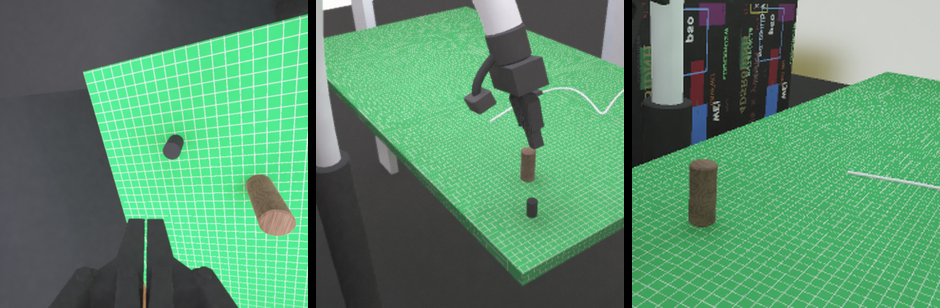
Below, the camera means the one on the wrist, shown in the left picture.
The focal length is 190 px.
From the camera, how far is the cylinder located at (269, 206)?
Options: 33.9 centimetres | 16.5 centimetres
16.5 centimetres

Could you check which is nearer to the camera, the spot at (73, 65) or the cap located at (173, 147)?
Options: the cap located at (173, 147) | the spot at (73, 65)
the cap located at (173, 147)

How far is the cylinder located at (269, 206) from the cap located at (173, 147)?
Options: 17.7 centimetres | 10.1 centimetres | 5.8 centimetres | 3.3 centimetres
10.1 centimetres

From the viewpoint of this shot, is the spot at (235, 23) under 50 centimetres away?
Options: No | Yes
No

